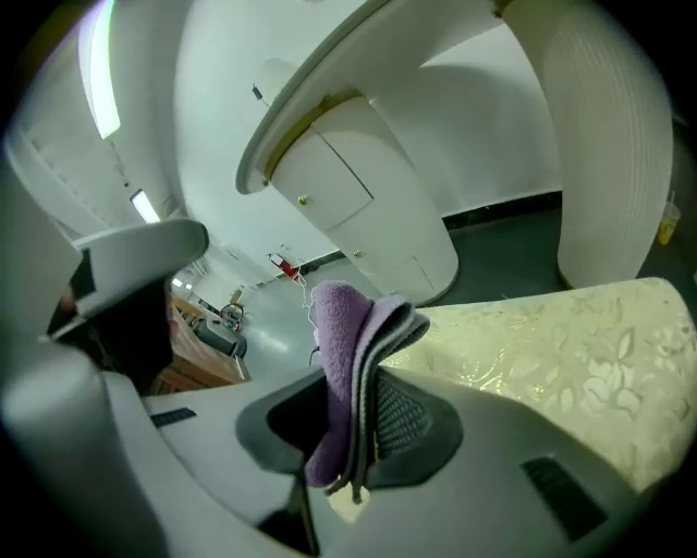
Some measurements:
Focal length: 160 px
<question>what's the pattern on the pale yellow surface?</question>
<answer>It has a shiny floral pattern with flowers and leaves.</answer>
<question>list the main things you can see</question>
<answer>I can see a gripper holding folded cloth, a pale yellow covered surface, a white cabinet under a curved counter, ceiling lights and a cup with a yellow drink on the right.</answer>
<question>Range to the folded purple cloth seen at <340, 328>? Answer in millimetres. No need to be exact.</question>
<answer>91 millimeters.</answer>
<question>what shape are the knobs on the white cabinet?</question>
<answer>The cabinet knobs are small and round.</answer>
